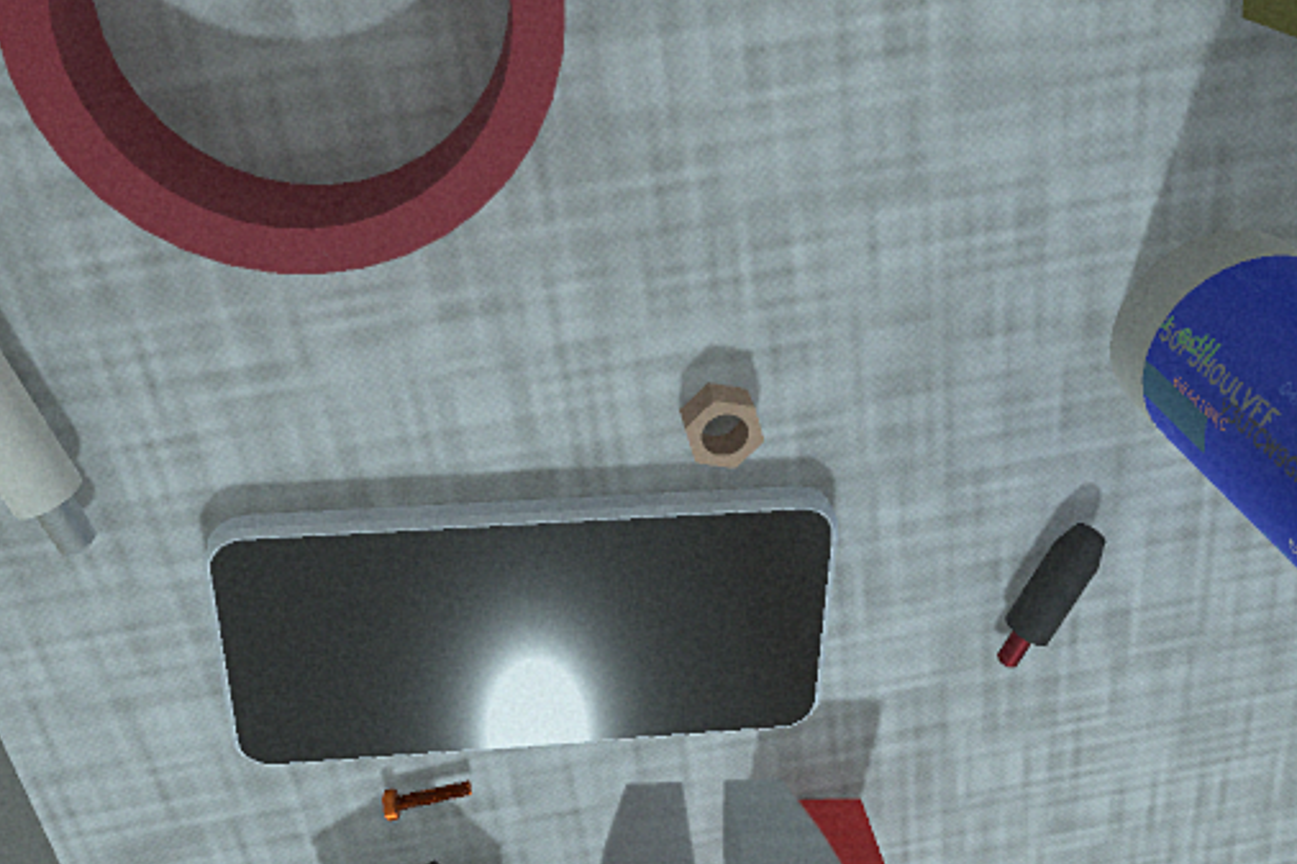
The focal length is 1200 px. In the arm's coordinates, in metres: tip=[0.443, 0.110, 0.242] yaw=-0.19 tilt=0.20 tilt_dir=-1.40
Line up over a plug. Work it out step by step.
Plug: pixel (6, 434)
Going straight down, the gripper lands at: (580, 243)
Gap right in the image ≈ -0.117 m
Gap up in the image ≈ -0.029 m
Image right, in the arm's axes = (cos(yaw), sin(yaw)) = (cos(-0.19), sin(-0.19)) = (0.982, -0.189)
Image up, in the arm's axes = (-sin(yaw), cos(yaw)) = (0.189, 0.982)
Move = gap right · image right + gap up · image up = -0.117 · (0.982, -0.189) + (-0.029) · (0.189, 0.982) = (-0.120, -0.006) m
New position = tip + move = (0.443, 0.110) + (-0.120, -0.006) = (0.323, 0.104) m
Length of the move = √((-0.120)² + (-0.006)²) = 0.120 m
Lined up before the move (within 0.02 m)? 0.120 ≥ 0.02, so no
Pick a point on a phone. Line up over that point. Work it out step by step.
Phone: pixel (519, 621)
Going straight down, the gripper lands at: (580, 243)
Gap right in the image ≈ -0.017 m
Gap up in the image ≈ -0.091 m
Image right, in the arm's axes = (cos(yaw), sin(yaw)) = (cos(-0.19), sin(-0.19)) = (0.982, -0.189)
Image up, in the arm's axes = (-sin(yaw), cos(yaw)) = (0.189, 0.982)
Move = gap right · image right + gap up · image up = -0.017 · (0.982, -0.189) + (-0.091) · (0.189, 0.982) = (-0.034, -0.086) m
New position = tip + move = (0.443, 0.110) + (-0.034, -0.086) = (0.409, 0.024) m
Length of the move = √((-0.034)² + (-0.086)²) = 0.092 m
Lined up before the move (within 0.02 m)? 0.092 ≥ 0.02, so no
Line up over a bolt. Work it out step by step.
Bolt: pixel (421, 798)
Going straight down, the gripper lands at: (580, 243)
Gap right in the image ≈ -0.045 m
Gap up in the image ≈ -0.147 m
Image right, in the arm's axes = (cos(yaw), sin(yaw)) = (cos(-0.19), sin(-0.19)) = (0.982, -0.189)
Image up, in the arm's axes = (-sin(yaw), cos(yaw)) = (0.189, 0.982)
Move = gap right · image right + gap up · image up = -0.045 · (0.982, -0.189) + (-0.147) · (0.189, 0.982) = (-0.072, -0.136) m
New position = tip + move = (0.443, 0.110) + (-0.072, -0.136) = (0.371, -0.026) m
Length of the move = √((-0.072)² + (-0.136)²) = 0.154 m
Lined up before the move (within 0.02 m)? 0.154 ≥ 0.02, so no
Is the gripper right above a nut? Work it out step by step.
Nut: pixel (729, 442)
Going straight down, the gripper lands at: (580, 243)
Gap right in the image ≈ 0.032 m
Gap up in the image ≈ -0.049 m
Image right, in the arm's axes = (cos(yaw), sin(yaw)) = (cos(-0.19), sin(-0.19)) = (0.982, -0.189)
Image up, in the arm's axes = (-sin(yaw), cos(yaw)) = (0.189, 0.982)
Move = gap right · image right + gap up · image up = 0.032 · (0.982, -0.189) + (-0.049) · (0.189, 0.982) = (0.022, -0.054) m
New position = tip + move = (0.443, 0.110) + (0.022, -0.054) = (0.465, 0.056) m
Length of the move = √(0.022² + (-0.054)²) = 0.058 m
Lined up (within 0.02 m)? 0.058 ≥ 0.02, so no
